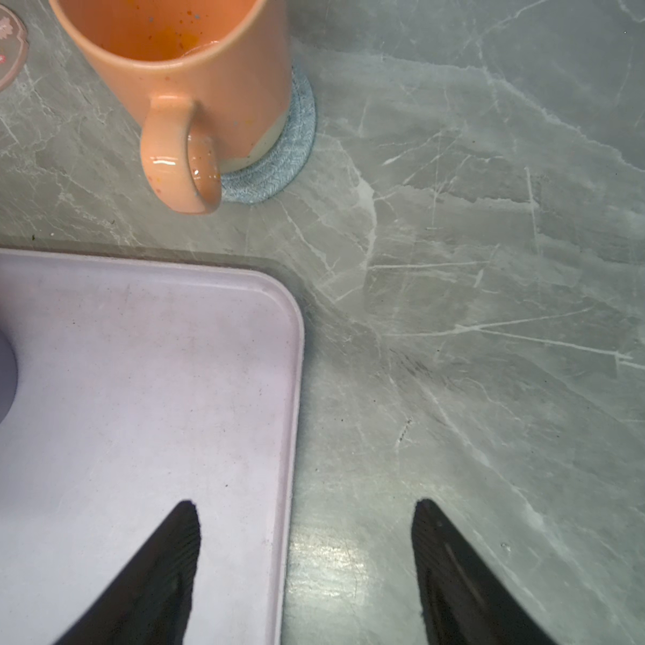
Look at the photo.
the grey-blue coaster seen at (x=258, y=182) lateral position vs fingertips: 2.6 cm left
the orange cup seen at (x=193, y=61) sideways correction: 3.8 cm left
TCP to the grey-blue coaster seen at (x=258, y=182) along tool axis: 16.9 cm
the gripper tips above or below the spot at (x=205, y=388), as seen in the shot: below
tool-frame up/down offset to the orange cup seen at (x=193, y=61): 10.4 cm up
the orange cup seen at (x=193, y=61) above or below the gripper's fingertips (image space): above
